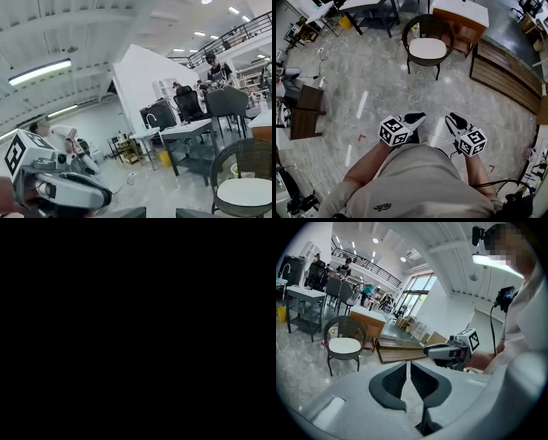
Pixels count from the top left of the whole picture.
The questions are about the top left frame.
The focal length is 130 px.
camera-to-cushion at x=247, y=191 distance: 0.55m
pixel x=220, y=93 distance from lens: 1.71m
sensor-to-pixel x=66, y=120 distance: 5.56m
